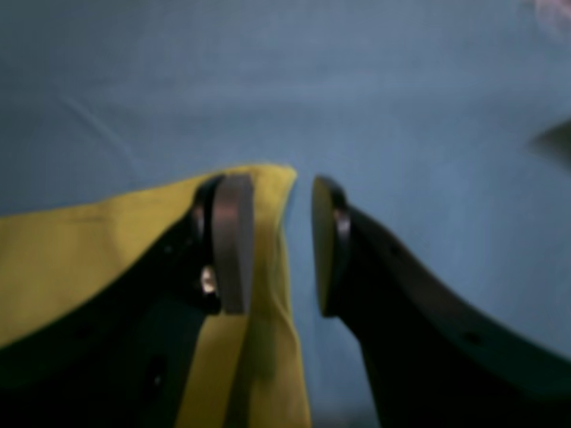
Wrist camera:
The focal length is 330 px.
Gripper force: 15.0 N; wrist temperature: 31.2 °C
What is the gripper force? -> 15.0 N
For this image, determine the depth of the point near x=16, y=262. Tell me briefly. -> 8.3 in or so.
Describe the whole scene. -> A dark two-fingered gripper reaches in from the bottom of the view, with a piece of yellow fabric at its left finger. The fabric lies over a blue-grey surface. The image is blurry, with a pinkish patch at the top right corner.
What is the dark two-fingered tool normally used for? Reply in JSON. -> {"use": "gripping and holding objects"}
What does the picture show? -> A blurry close-up of a dark gripper at a piece of yellow cloth on a blue-grey surface.
